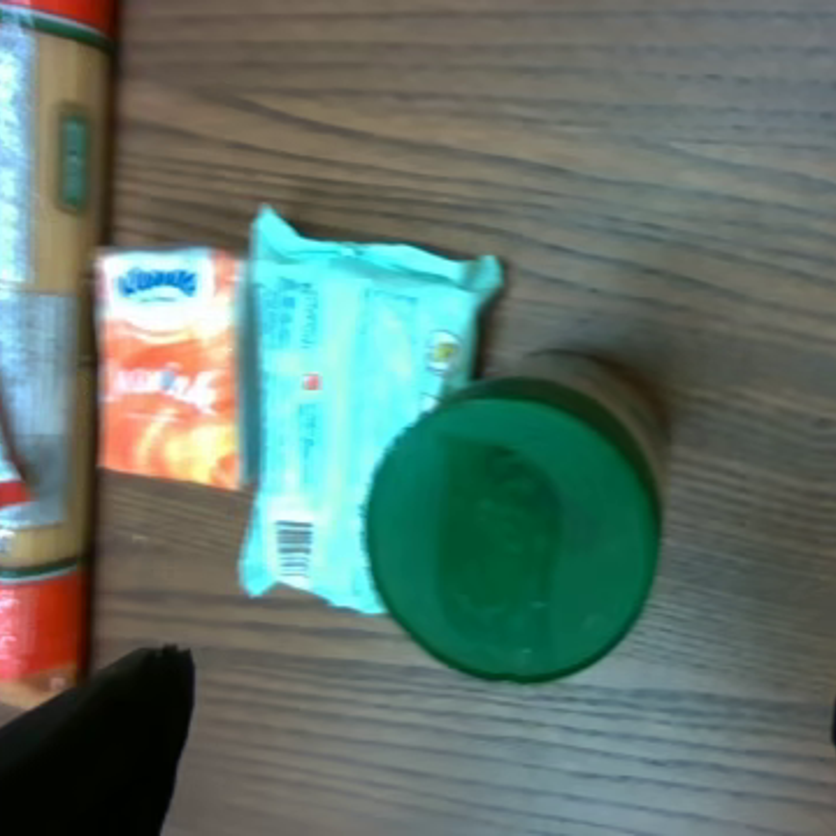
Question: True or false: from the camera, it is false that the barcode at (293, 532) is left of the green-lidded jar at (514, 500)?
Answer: false

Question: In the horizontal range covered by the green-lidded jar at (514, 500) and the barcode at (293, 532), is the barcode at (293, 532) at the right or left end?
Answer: left

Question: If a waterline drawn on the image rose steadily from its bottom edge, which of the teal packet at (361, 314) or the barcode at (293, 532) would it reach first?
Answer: the barcode

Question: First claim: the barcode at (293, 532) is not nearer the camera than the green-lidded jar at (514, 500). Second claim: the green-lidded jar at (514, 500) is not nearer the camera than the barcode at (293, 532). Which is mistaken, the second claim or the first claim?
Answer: the second claim

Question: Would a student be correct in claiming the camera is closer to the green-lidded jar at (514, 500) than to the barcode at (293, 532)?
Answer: yes

